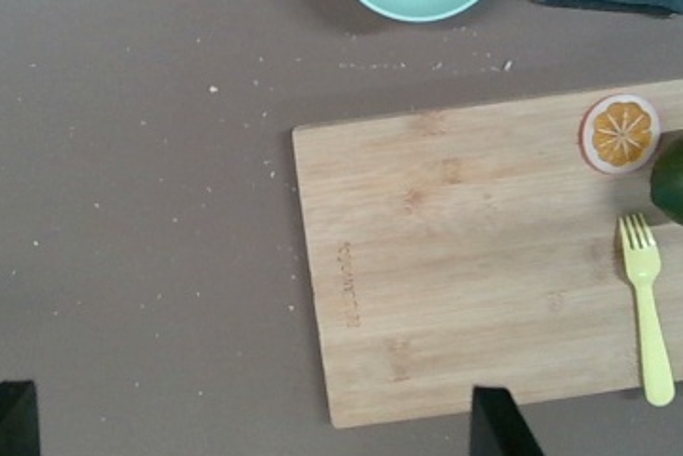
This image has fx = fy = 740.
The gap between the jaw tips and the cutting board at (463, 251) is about 16 inches.
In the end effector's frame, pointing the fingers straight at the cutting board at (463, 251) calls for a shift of 5 inches right and 3 inches down.
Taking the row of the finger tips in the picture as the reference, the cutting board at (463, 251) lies above it.
